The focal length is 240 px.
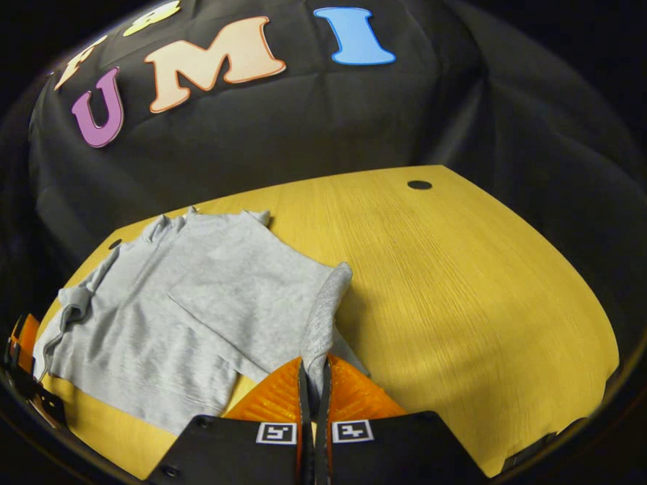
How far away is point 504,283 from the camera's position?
0.788 feet

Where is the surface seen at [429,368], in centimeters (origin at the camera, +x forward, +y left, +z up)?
(17.3, -10.0, -12.9)

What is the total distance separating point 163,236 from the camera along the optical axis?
0.479 meters

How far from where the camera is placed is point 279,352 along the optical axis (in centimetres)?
20.4

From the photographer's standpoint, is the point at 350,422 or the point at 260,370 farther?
the point at 260,370

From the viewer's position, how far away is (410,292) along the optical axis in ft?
0.850

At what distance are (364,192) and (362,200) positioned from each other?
54mm

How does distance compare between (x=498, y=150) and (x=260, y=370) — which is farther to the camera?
(x=498, y=150)

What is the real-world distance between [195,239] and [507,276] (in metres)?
0.554

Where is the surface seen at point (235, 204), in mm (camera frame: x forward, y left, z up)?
(583, 230, 116)

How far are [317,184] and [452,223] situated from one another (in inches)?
14.42

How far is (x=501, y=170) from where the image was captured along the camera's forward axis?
650 millimetres

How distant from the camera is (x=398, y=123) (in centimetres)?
57.4

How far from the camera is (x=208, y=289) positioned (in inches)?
10.85

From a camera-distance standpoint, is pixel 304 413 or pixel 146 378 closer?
pixel 304 413

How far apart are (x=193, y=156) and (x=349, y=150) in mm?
446

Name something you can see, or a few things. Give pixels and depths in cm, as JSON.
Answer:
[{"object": "wooden table", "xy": [468, 279], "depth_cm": 25.9}]

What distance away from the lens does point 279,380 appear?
0.099 meters
